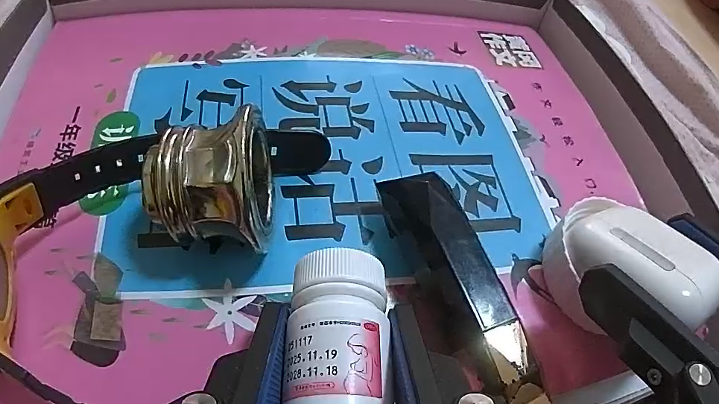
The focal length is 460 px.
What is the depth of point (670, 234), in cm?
12.7
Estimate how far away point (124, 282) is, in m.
0.132
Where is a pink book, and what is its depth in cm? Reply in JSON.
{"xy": [351, 52], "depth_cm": 21.4}
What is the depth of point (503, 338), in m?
0.113
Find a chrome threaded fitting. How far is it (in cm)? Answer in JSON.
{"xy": [209, 186], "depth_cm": 11.5}
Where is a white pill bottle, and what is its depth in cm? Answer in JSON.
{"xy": [340, 343], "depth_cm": 10.0}
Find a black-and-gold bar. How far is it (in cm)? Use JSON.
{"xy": [463, 276], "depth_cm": 12.3}
